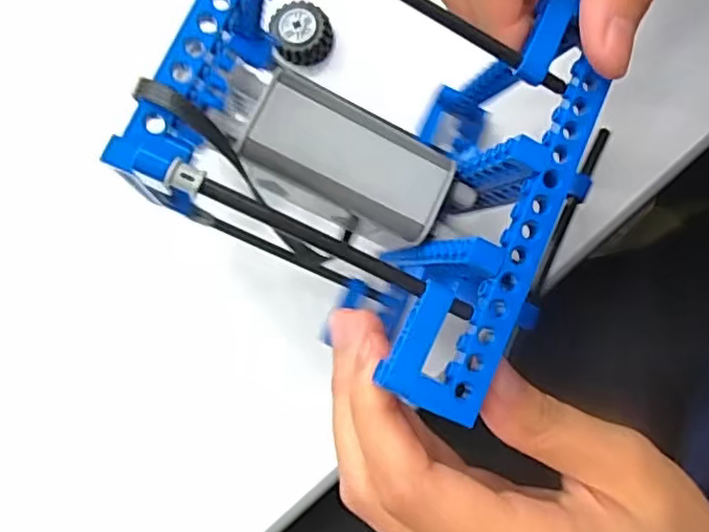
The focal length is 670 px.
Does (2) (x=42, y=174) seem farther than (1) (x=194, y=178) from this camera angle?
Yes

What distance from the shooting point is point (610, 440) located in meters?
0.200

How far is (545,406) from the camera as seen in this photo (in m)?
0.197

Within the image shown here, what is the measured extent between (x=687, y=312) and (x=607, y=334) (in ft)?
0.147

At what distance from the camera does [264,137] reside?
20.7cm

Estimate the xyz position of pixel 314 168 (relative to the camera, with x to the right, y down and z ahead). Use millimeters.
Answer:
(-11, -30, 210)

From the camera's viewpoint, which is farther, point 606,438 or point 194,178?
point 606,438

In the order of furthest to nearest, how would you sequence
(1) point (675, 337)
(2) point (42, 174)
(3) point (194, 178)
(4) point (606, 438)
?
1. (2) point (42, 174)
2. (1) point (675, 337)
3. (4) point (606, 438)
4. (3) point (194, 178)

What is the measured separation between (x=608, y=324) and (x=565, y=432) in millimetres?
185

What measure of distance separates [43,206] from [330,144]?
9.49 inches

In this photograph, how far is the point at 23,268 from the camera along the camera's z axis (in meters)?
0.385

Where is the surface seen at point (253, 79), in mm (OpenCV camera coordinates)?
(-29, -56, 203)

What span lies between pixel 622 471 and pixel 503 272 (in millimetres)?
72

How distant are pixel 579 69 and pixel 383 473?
127 mm

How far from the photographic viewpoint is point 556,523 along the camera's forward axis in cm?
18.2

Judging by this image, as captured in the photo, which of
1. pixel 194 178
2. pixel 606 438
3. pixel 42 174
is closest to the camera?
pixel 194 178

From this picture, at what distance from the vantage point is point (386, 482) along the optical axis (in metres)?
0.179

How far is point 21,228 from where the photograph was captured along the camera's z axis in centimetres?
38.7

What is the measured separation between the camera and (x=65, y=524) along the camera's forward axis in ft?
1.113

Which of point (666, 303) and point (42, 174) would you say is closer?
point (666, 303)

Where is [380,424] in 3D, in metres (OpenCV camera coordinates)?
(0.008, 0.042, 0.183)

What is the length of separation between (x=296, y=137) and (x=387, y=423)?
0.292ft

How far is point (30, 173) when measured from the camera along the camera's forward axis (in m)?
0.392
